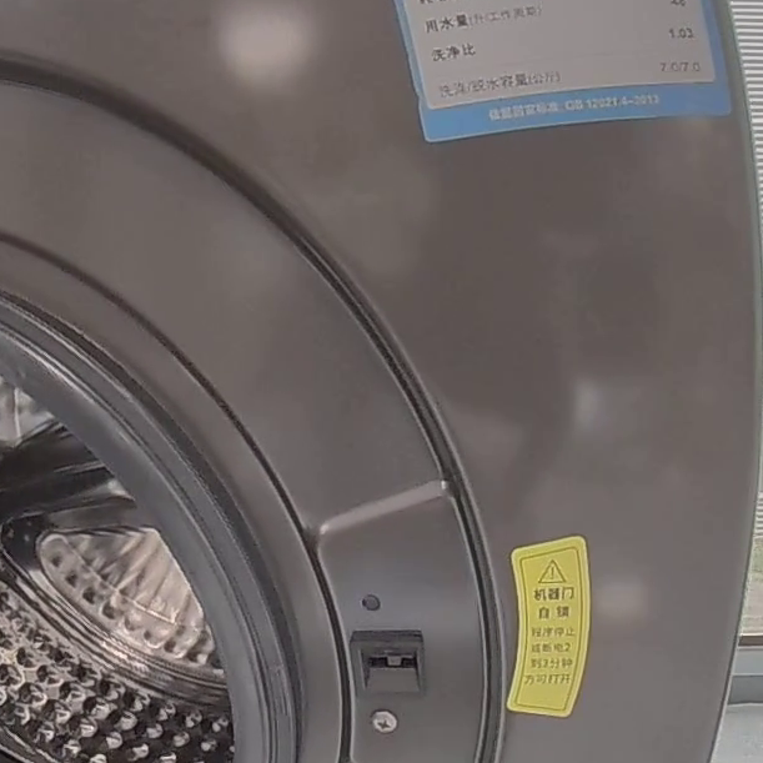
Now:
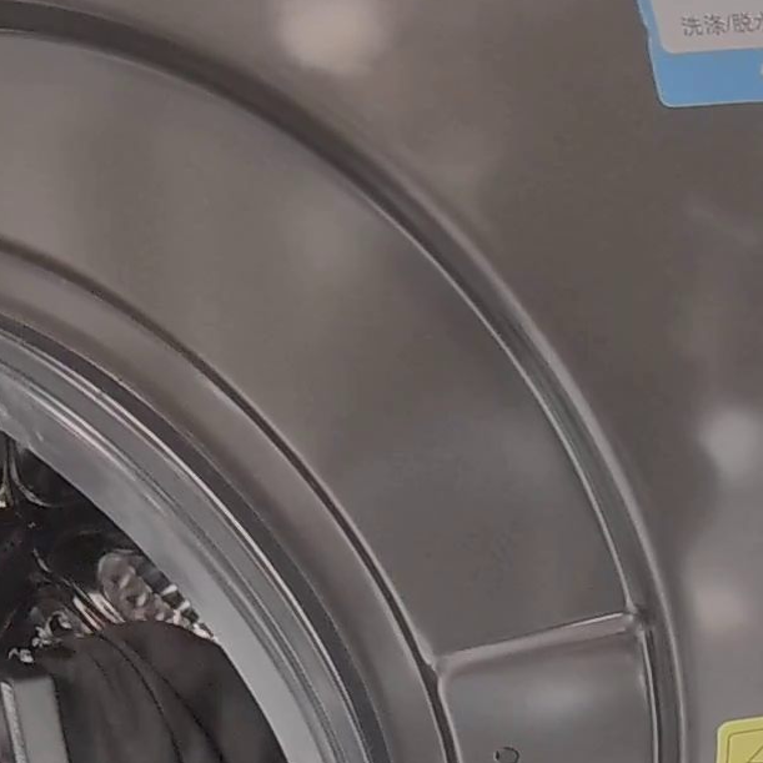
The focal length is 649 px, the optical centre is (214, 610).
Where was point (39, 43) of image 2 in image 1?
[33, 93]
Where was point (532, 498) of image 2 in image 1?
[364, 399]
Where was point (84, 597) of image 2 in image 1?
[25, 576]
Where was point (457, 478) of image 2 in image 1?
[315, 389]
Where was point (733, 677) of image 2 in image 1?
[518, 517]
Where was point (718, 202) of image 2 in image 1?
[466, 197]
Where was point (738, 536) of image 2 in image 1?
[503, 412]
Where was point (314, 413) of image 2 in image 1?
[218, 351]
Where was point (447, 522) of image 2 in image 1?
[311, 422]
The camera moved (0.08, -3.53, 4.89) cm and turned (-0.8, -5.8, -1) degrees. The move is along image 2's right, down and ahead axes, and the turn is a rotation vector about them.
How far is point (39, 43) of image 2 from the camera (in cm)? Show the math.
Same point in image 1: (33, 93)
Lens distortion: too large to triangulate
Depth ≈ 9.1 cm
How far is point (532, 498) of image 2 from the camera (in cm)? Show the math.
Same point in image 1: (364, 399)
Lens distortion: too large to triangulate
Depth ≈ 10.1 cm
